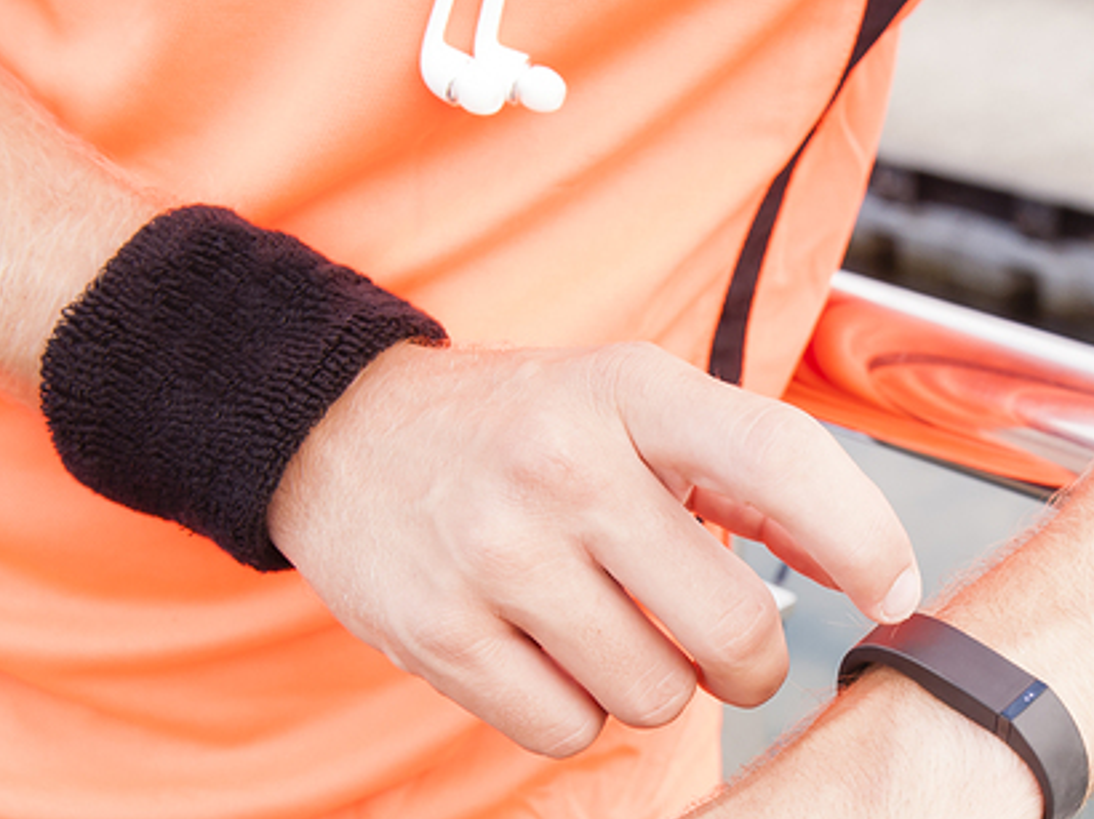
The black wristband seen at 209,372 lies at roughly 488 mm from the camera.
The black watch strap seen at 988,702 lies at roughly 490 mm from the camera.
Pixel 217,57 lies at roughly 544 mm from the camera.
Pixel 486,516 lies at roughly 470 mm from the camera.
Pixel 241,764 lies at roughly 582 mm from the camera.
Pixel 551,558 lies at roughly 470 mm from the camera.
